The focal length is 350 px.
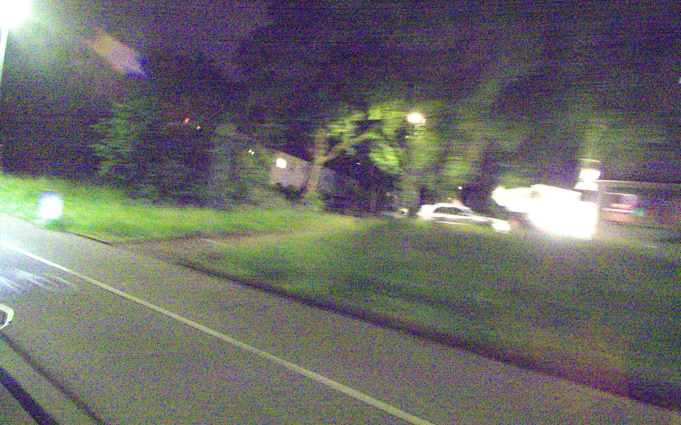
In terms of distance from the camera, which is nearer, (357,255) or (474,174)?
(357,255)

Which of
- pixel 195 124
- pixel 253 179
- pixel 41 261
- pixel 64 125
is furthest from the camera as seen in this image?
pixel 64 125

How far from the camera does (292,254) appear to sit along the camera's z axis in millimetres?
7717

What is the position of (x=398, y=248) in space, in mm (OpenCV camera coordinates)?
(1324, 588, 8250)

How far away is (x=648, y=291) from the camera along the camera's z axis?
5.04m

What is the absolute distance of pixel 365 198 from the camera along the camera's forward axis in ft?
125

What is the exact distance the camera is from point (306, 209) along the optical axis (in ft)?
54.7

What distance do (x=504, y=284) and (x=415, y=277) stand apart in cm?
144

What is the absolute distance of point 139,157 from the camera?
16.6m

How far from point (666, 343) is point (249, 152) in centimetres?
1622

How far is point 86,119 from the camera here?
29.9 m

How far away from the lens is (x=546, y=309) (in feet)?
15.8

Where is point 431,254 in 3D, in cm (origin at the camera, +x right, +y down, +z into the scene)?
(197, 70, 773)

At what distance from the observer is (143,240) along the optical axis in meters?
9.48

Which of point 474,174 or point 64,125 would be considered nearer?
point 474,174

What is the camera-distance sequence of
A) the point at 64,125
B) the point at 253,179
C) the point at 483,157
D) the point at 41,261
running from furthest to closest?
the point at 64,125
the point at 253,179
the point at 483,157
the point at 41,261

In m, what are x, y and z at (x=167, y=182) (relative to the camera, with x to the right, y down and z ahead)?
(-7.36, -1.59, 14.74)

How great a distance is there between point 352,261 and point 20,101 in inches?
1826

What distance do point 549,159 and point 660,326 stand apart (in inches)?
258

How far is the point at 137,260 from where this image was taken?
23.7ft

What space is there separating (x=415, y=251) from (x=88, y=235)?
870 cm

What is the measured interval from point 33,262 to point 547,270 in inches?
349

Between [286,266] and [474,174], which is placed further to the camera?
[474,174]
